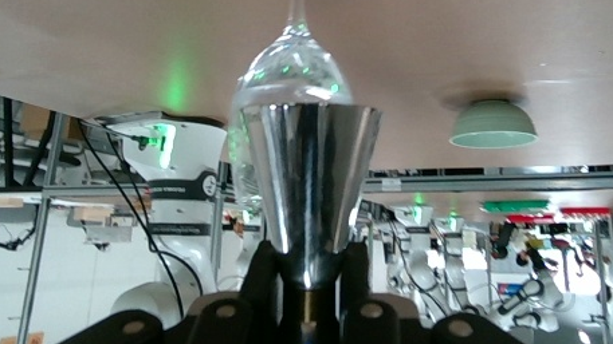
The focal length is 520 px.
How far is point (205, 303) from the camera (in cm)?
12.4
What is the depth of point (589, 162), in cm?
136.1
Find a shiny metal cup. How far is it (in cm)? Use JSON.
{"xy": [310, 150], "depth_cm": 13.7}
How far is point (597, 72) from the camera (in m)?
0.67
